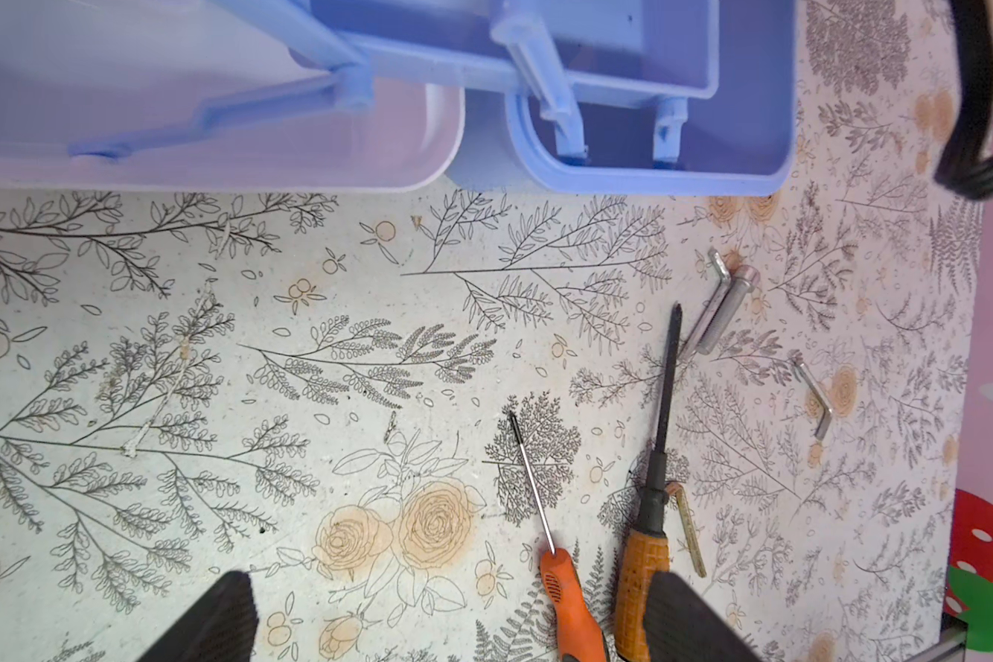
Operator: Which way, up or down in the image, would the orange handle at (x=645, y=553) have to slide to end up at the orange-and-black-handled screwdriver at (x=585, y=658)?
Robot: down
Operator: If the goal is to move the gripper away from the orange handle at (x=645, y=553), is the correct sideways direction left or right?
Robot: left
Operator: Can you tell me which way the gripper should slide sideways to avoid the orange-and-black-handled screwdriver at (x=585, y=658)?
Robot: left
